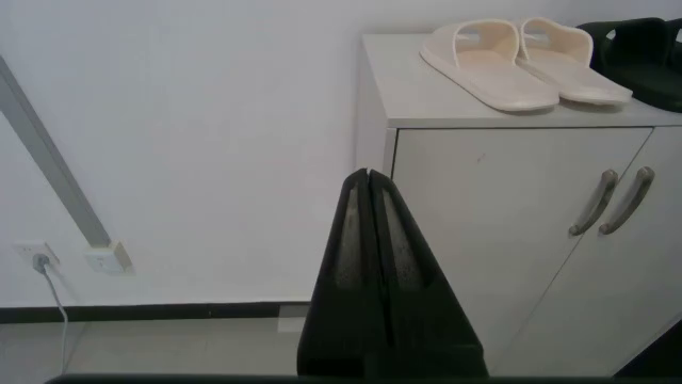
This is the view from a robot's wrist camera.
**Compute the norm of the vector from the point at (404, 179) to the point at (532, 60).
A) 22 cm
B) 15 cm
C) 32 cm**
A

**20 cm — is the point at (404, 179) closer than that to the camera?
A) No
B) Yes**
A

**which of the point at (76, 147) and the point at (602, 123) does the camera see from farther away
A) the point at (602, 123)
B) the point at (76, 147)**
B

